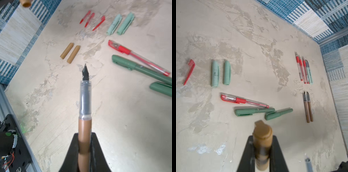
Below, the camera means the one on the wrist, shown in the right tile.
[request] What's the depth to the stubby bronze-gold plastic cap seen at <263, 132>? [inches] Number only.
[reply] 3.0
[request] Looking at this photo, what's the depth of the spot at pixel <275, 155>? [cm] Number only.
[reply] 7.2
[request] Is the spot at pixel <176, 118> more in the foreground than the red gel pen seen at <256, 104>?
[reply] Yep
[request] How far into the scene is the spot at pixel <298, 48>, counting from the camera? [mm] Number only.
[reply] 594
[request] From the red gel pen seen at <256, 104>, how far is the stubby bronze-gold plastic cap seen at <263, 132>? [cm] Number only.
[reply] 26.1
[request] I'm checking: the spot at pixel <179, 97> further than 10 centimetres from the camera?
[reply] Yep
